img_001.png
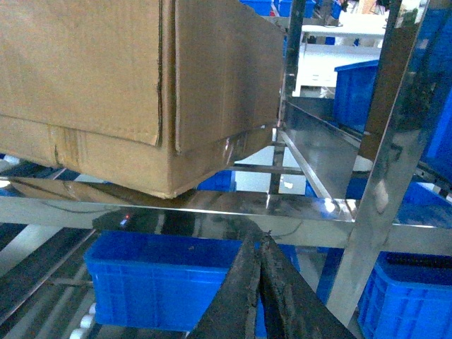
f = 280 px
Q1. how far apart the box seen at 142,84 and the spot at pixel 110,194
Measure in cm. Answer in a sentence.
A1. The distance is about 13.4 centimeters.

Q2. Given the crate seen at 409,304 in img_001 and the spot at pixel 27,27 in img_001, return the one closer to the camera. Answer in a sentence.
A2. The spot at pixel 27,27 in img_001 is closer to the camera.

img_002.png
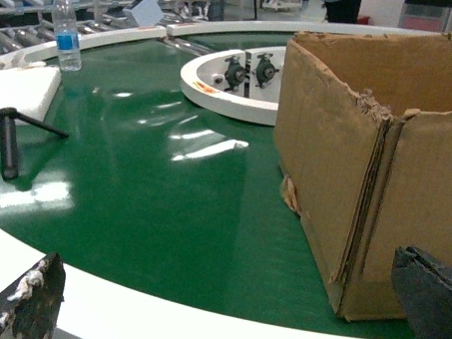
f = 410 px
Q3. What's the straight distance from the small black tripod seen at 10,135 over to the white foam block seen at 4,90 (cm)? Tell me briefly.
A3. roughly 27.0 centimeters

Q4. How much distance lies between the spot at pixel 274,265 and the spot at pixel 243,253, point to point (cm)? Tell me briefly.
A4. Around 3.7 centimeters.

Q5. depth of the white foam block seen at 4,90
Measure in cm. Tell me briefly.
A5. Approximately 80.4 centimeters.

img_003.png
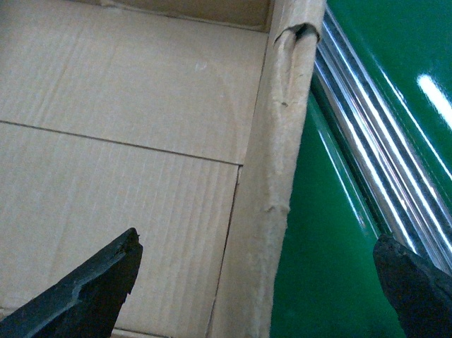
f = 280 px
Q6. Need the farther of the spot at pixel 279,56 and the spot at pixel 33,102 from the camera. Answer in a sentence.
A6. I think the spot at pixel 33,102.

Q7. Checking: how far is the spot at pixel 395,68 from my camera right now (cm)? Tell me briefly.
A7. Maybe 35.5 centimeters.

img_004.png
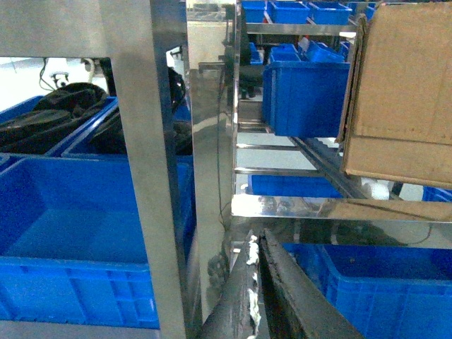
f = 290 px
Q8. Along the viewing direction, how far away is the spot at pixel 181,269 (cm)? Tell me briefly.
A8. Somewhere near 36.4 centimeters.

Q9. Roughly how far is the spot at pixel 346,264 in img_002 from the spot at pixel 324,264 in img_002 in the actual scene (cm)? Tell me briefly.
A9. Straight line: 5.8 centimeters.

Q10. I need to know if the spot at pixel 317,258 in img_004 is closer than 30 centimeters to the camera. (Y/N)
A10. N

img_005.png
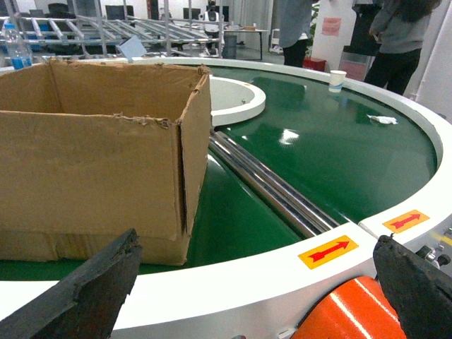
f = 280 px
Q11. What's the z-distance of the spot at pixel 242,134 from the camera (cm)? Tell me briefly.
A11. Estimated at 80.2 centimeters.

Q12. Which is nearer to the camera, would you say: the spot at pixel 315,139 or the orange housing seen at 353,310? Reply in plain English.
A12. The orange housing seen at 353,310, by the look of it.

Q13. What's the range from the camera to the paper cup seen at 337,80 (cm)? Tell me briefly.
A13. Somewhere near 120.4 centimeters.

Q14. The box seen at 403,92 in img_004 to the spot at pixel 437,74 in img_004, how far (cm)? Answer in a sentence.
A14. I'd say 3.6 centimeters.

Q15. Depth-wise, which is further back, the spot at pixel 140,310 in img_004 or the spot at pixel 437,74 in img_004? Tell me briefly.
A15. the spot at pixel 140,310 in img_004

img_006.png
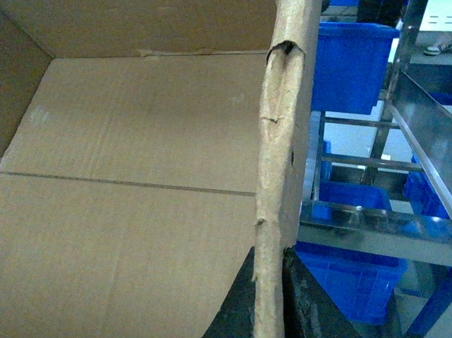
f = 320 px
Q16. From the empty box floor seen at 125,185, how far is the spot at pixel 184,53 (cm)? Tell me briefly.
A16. Looks like 14.8 centimeters.

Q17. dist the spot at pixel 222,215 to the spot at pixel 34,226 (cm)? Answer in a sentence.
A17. I'd say 17.6 centimeters.

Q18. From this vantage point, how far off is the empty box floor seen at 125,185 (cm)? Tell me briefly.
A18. Close to 29.1 centimeters.

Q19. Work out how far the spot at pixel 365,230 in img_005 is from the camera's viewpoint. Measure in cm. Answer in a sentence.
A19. I'd estimate 37.8 centimeters.

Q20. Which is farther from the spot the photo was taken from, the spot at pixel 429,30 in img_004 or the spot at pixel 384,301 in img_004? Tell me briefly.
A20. The spot at pixel 384,301 in img_004, by depth.

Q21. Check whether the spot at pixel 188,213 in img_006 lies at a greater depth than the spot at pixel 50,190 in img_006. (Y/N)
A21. N

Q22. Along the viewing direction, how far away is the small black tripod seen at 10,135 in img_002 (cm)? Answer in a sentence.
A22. Its depth is about 59.5 centimeters.

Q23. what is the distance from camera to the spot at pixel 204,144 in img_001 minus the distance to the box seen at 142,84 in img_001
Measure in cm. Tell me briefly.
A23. Looks like 6.2 centimeters.

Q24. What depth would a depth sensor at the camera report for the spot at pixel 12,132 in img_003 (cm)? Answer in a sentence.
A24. It's roughly 24.6 centimeters from the lens.

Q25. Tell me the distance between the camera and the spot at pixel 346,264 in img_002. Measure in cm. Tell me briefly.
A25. Looks like 33.6 centimeters.

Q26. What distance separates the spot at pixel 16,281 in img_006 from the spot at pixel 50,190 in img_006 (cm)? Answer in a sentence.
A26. That's roughly 8.4 centimeters.

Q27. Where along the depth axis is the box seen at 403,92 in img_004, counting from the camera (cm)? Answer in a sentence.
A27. The box seen at 403,92 in img_004 sits about 32.6 centimeters away.

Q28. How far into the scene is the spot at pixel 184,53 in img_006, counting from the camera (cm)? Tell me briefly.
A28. Approximately 33.3 centimeters.

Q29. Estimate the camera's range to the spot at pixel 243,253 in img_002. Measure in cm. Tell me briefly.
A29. About 44.3 centimeters from the camera.

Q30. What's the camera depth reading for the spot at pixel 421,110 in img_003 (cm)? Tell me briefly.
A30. Close to 33.0 centimeters.

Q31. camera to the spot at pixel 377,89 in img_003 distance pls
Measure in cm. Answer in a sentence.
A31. I'd say 34.1 centimeters.

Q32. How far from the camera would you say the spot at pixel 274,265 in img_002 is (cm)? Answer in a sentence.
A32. It's about 42.5 centimeters away.

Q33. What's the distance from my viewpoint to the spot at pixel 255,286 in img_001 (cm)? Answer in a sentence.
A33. The spot at pixel 255,286 in img_001 sits about 7.8 centimeters away.

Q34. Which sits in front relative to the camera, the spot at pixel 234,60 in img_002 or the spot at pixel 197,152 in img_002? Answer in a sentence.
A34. The spot at pixel 197,152 in img_002 is closer.

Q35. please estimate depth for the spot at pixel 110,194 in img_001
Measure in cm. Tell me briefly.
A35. About 30.8 centimeters from the camera.

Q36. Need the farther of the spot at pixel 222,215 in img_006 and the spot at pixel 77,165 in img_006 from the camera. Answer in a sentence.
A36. That would be the spot at pixel 77,165 in img_006.

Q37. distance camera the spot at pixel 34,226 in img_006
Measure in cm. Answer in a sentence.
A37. Its depth is about 29.4 centimeters.

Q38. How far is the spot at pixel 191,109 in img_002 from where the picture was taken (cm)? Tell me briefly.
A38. Somewhere near 85.4 centimeters.

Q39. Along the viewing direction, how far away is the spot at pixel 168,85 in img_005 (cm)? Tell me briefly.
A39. 55.1 centimeters, roughly.

